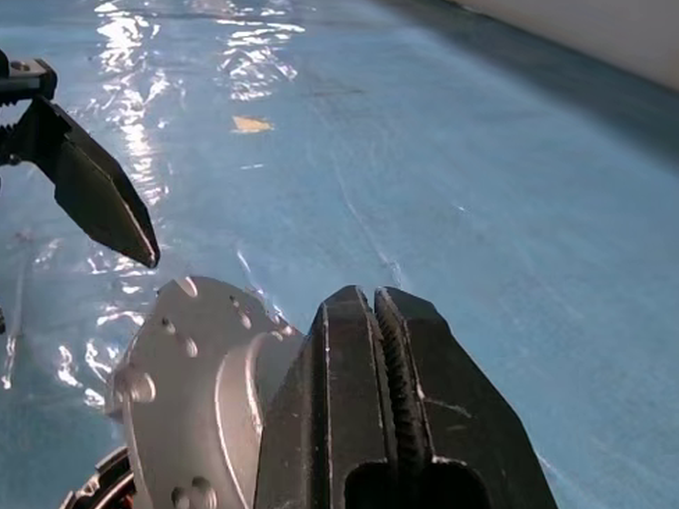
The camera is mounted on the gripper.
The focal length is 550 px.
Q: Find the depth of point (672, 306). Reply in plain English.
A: Point (672, 306) has a depth from the camera of 26.8 cm.
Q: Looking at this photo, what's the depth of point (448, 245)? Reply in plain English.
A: Looking through the camera, point (448, 245) is about 29.3 cm away.
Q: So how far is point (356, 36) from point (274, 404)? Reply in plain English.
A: The 3D distance between point (356, 36) and point (274, 404) comes to 58.6 cm.
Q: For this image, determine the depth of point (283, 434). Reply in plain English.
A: Measured from the camera, point (283, 434) is 6.8 cm away.
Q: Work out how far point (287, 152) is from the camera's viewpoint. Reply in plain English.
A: From where the picture was taken, point (287, 152) is about 36.6 cm away.
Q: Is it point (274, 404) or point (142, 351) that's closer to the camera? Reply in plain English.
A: Between point (274, 404) and point (142, 351), the one closer to the camera is point (274, 404).
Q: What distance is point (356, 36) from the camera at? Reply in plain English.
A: Point (356, 36) has a depth from the camera of 59.9 cm.
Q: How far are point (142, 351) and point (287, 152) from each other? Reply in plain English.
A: The actual distance between point (142, 351) and point (287, 152) is close to 27.9 cm.
